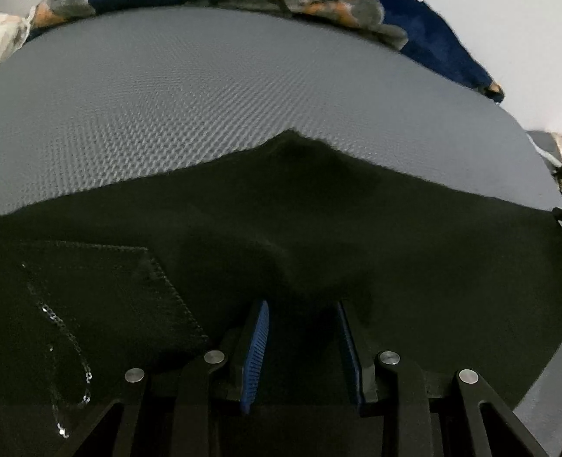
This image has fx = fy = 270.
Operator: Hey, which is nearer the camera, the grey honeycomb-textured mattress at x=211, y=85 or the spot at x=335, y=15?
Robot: The grey honeycomb-textured mattress at x=211, y=85, it seems.
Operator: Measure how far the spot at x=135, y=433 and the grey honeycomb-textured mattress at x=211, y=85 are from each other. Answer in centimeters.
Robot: Somewhere around 25.7 cm.
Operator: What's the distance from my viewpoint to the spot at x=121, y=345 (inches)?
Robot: It's about 3.7 in away.
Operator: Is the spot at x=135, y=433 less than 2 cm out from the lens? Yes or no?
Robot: no
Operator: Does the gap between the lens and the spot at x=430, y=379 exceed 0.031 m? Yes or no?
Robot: yes
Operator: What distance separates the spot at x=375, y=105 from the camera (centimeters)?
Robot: The spot at x=375, y=105 sits about 27.5 cm away.
